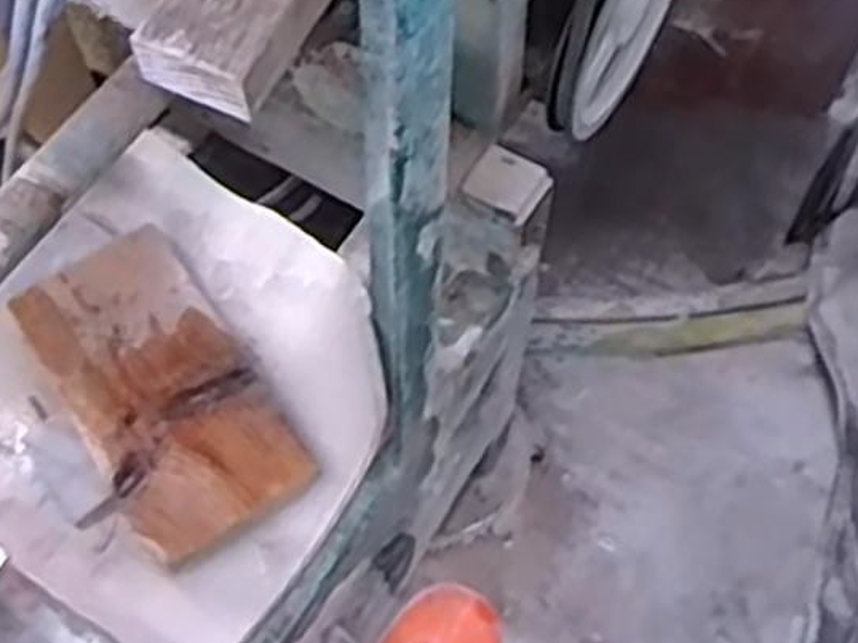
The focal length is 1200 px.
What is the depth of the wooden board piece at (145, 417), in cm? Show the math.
Opposite edges: (84, 256), (245, 527)
True span ≈ 22.3 cm
Apparent span = √((245 - 84)² + (527 - 256)²) = 315 px
Depth = focal length × true span / apparent span = 1200 × 22.3 / 315 = 85.0 cm
